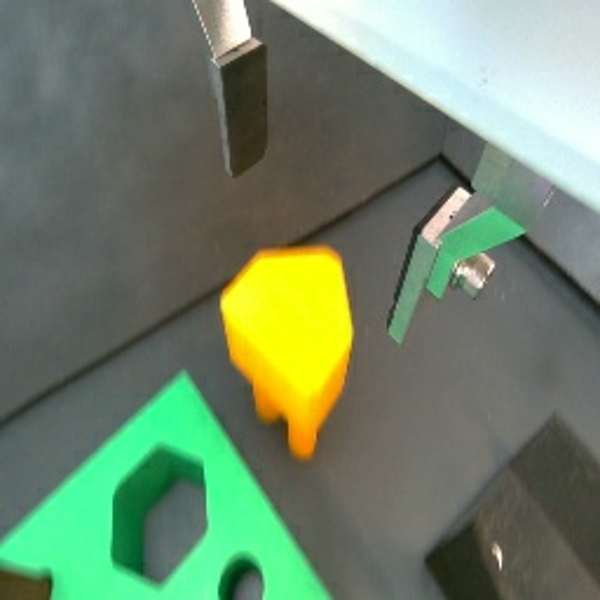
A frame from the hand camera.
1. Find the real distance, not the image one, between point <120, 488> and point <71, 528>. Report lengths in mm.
Approximately 25mm.
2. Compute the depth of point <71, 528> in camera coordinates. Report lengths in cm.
Looks like 18.6cm.
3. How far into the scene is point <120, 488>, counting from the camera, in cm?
19.8cm or so.
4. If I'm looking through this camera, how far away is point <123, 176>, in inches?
Maybe 10.7in.
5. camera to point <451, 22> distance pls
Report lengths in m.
It's about 0.067m away.
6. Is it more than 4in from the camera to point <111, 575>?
Yes
